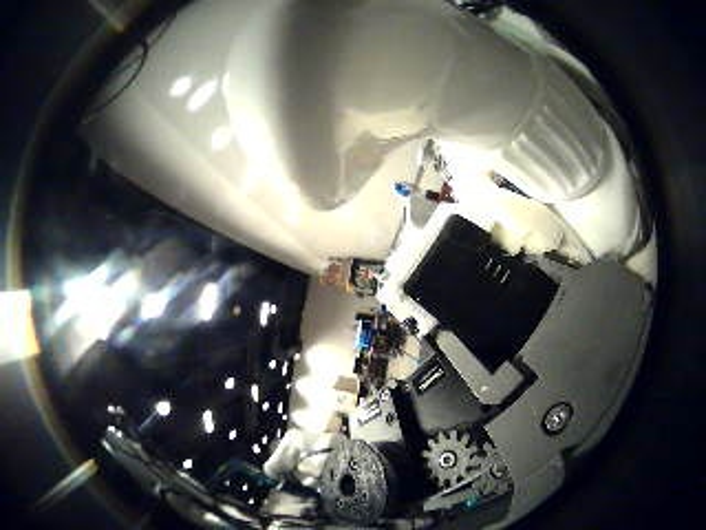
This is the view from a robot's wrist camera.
Depth estimate for point column 389, row 208, please. Answer: Close to 1.21 meters.
which one closer to camera, point column 323, row 411 or point column 358, row 255? Answer: That's point column 358, row 255.
What's the range from the camera to point column 332, row 230? Answer: I'd say 1.75 meters.
Point column 389, row 208 from point column 232, row 270, distance? Answer: My estimate is 3.69 meters.
Say how far point column 323, row 411 is from point column 332, row 230. Answer: The distance is about 6.26 meters.
What's the length of the vector from point column 329, row 270 to point column 261, row 257? Answer: About 2.58 meters.
Quick one: depth of point column 329, row 270? Answer: Somewhere near 2.66 meters.
